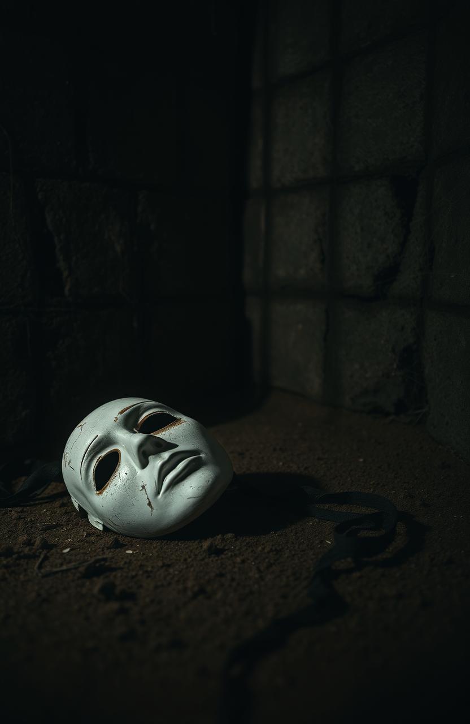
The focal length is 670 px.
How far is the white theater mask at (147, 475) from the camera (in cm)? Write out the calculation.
Endpoints: (61, 469), (233, 470)
Real size ~ 17.4 cm
Apparent size = sqrt((233 - 61)**2 + (470 - 469)**2) = 172 px
Depth = focal length * real size / apparent size = 670 * 17.4 / 172 = 67.8 cm
